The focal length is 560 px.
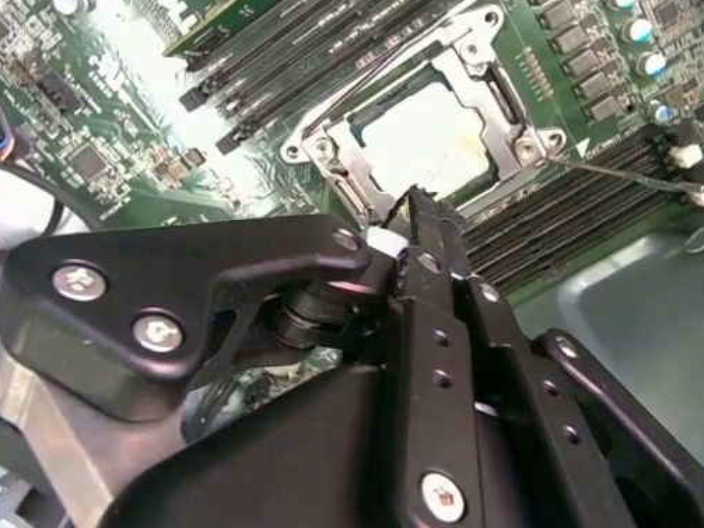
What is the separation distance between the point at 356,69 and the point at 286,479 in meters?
0.180

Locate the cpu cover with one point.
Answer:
(505, 102)

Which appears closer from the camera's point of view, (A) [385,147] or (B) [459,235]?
(B) [459,235]

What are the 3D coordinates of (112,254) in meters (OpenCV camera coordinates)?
(-0.033, -0.001, 0.078)

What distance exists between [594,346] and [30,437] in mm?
199

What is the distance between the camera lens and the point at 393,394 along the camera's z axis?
0.253 ft

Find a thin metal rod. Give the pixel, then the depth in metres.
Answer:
(629, 177), 0.228 metres

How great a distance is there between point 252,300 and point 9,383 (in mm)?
36

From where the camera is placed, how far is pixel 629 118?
0.220 meters

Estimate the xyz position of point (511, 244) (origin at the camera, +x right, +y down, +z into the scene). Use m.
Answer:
(0.071, -0.009, 0.244)

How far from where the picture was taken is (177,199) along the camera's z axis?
0.243 m

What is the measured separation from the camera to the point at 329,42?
0.210m

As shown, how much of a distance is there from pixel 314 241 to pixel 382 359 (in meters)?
0.027

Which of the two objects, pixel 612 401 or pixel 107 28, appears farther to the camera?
pixel 107 28

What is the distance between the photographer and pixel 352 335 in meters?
0.114

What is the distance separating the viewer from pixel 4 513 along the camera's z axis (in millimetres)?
222

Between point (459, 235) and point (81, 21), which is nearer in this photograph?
point (459, 235)

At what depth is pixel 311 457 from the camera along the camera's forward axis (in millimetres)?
68

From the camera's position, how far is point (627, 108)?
218 millimetres
